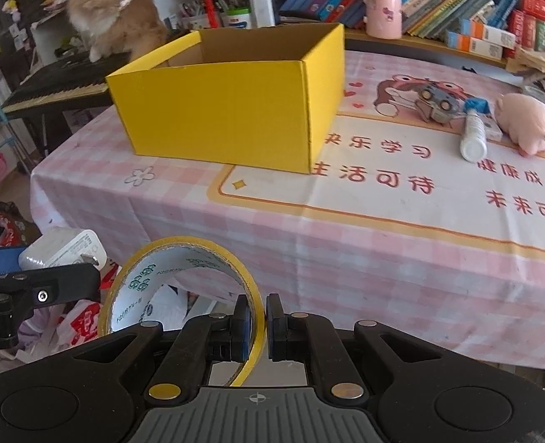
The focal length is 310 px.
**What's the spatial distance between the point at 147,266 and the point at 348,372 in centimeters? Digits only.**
10.5

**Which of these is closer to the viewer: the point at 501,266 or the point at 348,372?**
point at 348,372

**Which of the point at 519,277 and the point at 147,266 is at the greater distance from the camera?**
point at 519,277

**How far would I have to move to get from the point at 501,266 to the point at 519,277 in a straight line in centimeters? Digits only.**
2.1

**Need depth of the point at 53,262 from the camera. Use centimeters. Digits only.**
14.0

